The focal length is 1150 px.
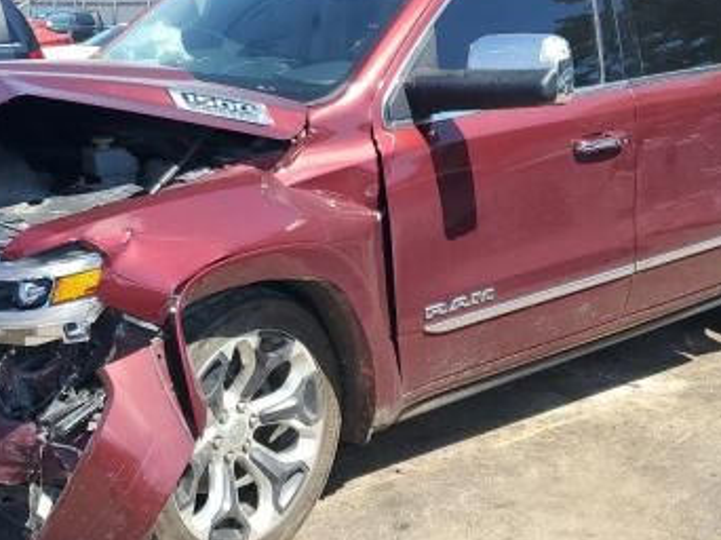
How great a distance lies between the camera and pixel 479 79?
344cm

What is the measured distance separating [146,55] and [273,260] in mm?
1463

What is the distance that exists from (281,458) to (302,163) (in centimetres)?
89

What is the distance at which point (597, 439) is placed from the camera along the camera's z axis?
4556 millimetres

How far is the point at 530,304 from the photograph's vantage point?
4023mm

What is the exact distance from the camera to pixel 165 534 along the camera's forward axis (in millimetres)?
3142

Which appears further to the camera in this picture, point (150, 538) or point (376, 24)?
point (376, 24)

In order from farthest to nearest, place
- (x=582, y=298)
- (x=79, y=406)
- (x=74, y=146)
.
(x=582, y=298), (x=74, y=146), (x=79, y=406)

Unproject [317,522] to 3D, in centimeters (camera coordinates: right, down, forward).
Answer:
(-14, 84, 386)

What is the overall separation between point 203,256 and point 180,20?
1778 mm

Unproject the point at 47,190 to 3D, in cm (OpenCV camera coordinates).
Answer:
(-89, -23, 328)

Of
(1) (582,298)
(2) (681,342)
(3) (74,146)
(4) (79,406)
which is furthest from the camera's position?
(2) (681,342)

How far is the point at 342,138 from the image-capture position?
347cm

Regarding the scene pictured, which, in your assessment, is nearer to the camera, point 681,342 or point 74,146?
point 74,146

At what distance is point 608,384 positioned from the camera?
521 centimetres

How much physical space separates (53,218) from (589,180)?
1969mm

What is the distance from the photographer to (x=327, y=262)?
3370 millimetres

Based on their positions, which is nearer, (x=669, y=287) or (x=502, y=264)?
(x=502, y=264)

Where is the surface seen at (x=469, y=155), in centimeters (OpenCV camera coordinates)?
(35, -37, 371)

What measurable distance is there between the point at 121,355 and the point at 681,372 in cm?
328

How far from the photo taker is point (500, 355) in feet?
13.2

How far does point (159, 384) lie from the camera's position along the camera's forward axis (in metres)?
2.93

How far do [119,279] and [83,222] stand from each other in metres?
0.18
